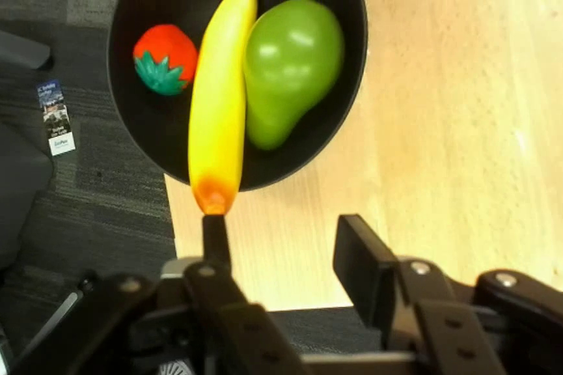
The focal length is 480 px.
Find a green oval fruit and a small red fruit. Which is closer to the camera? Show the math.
Green oval fruit: at (292, 58), depth ≈ 29.0 cm
Small red fruit: at (169, 51), depth ≈ 33.5 cm
Depths: 29.0 < 33.5
Closer: green oval fruit
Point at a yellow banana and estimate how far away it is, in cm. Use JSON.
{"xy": [217, 117], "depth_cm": 29.8}
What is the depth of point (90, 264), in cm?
146.5
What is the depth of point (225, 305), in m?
0.108
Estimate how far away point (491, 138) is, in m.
0.314
